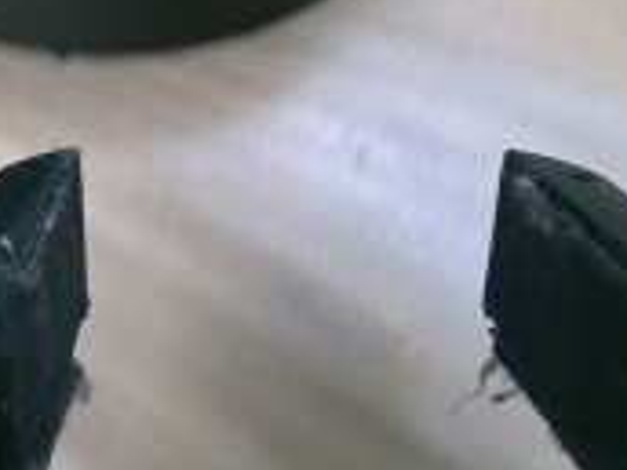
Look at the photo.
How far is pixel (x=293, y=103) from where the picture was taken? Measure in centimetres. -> 14.6 cm
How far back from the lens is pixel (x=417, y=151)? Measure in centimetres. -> 14.6 cm
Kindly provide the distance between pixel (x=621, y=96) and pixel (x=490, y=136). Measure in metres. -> 0.026 m
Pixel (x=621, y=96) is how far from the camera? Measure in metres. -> 0.151 m
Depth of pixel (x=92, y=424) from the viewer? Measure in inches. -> 5.1 in
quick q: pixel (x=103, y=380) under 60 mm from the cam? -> Nope
